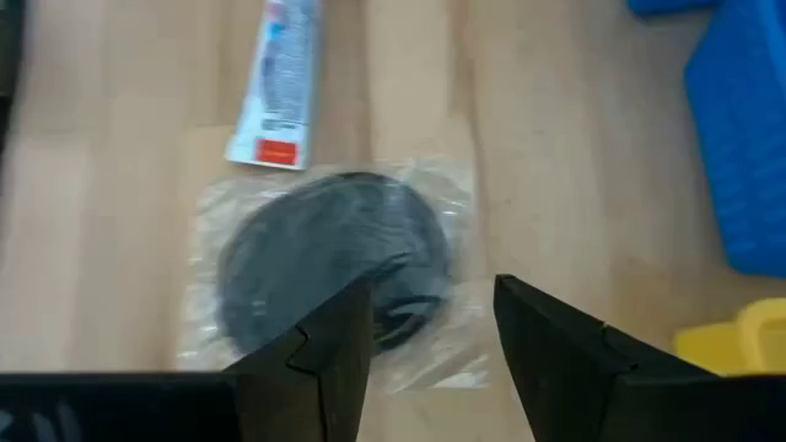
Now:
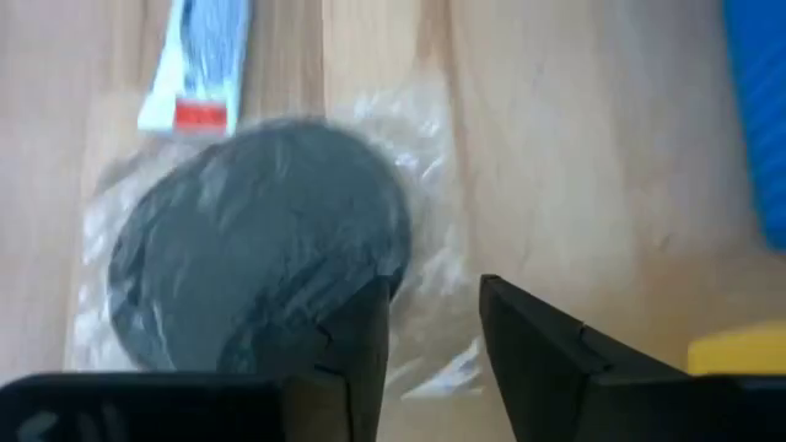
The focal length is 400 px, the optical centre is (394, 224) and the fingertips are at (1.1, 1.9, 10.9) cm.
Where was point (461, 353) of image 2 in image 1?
[479, 351]
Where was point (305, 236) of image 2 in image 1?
[365, 258]
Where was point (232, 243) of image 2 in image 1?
[312, 263]
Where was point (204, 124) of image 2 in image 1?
[280, 160]
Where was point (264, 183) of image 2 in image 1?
[334, 213]
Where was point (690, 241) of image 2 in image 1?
[656, 261]
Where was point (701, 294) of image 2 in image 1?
[664, 300]
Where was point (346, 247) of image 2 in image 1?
[397, 267]
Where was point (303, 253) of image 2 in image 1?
[366, 268]
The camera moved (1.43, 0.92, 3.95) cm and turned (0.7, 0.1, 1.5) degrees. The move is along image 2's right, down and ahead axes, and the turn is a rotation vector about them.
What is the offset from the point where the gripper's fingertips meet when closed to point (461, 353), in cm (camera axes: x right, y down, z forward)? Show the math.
In image 1: (479, 351)
Lens distortion: small
Corrected for the turn = (479, 351) rotated by (-0.7, -0.1, -1.5) degrees = (482, 354)
Disparity in x = 482 - 461 = 21 px
Pixels from centre = 482 - 394 = 88 px
Depth = (focal length × move right - pixels from centre × move ahead) / disparity = (400 × 1.43 - 88 × 3.95) / 21 = (572 - 347.6) / 21 = 224.4 / 21 = 10.7 cm
Right of the camera = (x - centre x) × depth / focal length = (461 - 394) × 10.7 / 400 = 1.8 cm
Down from the camera = (y - centre y) × depth / focal length = (353 - 224) × 10.7 / 400 = 3.5 cm
From the fingertips = (right, down, depth) - fingertips = (1.8, 3.5, 10.7) - (1.1, 1.9, 10.9) = (0.7, 1.6, -0.2) cm
Between the fingers? maybe
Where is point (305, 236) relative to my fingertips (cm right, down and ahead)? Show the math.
In image 1: (365, 258)
Lens distortion: small
Corrected for the turn = (365, 258) rotated by (-0.7, -0.1, -1.5) degrees = (365, 264)
Disparity in x = 365 - 305 = 60 px
Pixels from centre = 365 - 394 = -29 px
Depth = (focal length × move right - pixels from centre × move ahead) / disparity = (400 × 1.43 - (-29) × 3.95) / 60 = (572 - (-114.55)) / 60 = 686.55 / 60 = 11.4 cm
Right of the camera = (x - centre x) × depth / focal length = (305 - 394) × 11.4 / 400 = -2.5 cm
Down from the camera = (y - centre y) × depth / focal length = (236 - 224) × 11.4 / 400 = 0.3 cm
From the fingertips = (right, down, depth) - fingertips = (-2.5, 0.3, 11.4) - (1.1, 1.9, 10.9) = (-3.6, -1.6, 0.5) cm
Between the fingers? maybe
